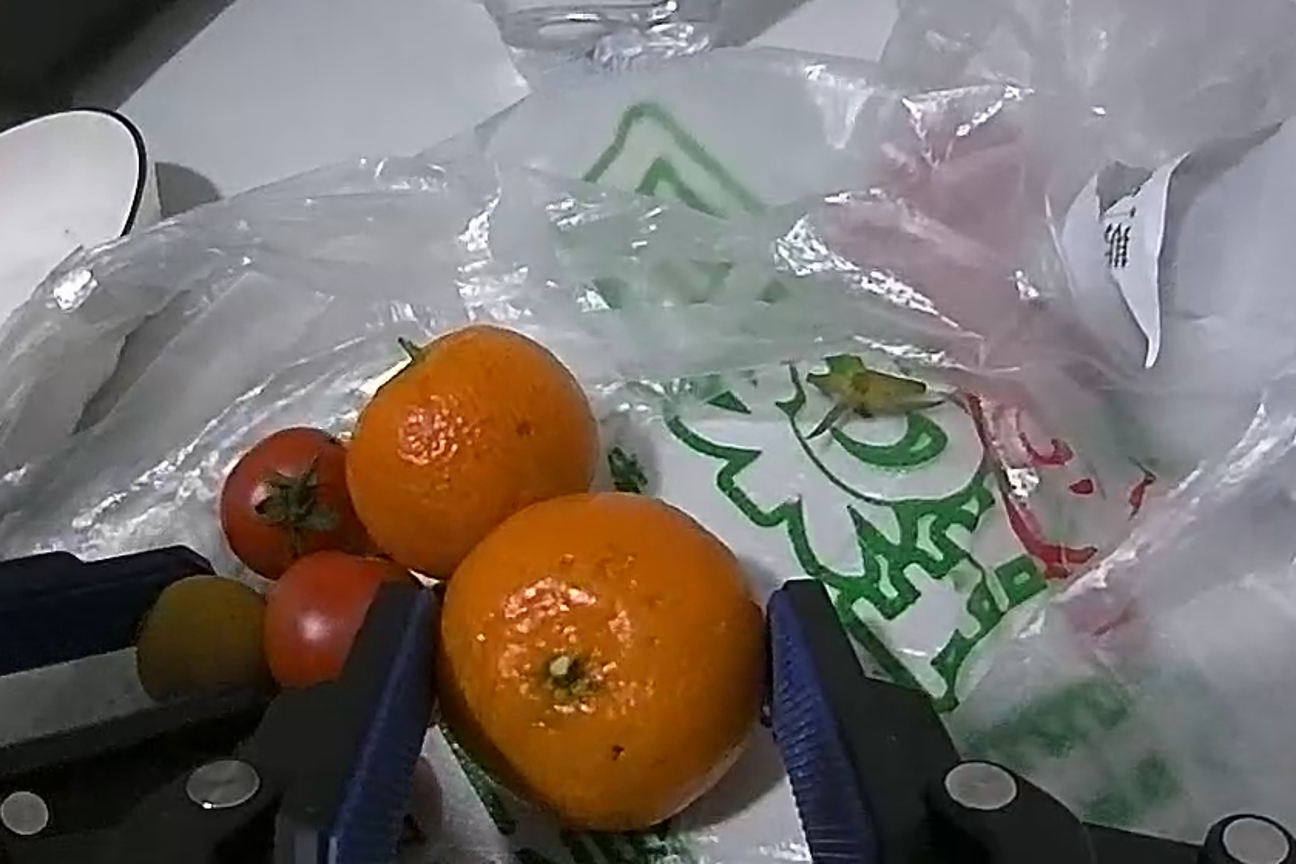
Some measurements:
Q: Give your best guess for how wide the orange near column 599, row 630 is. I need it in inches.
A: 1.6 in
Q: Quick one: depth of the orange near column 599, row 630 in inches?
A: 4.1 in
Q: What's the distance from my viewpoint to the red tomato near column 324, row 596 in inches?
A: 5.3 in
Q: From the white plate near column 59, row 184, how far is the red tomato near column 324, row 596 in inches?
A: 7.8 in
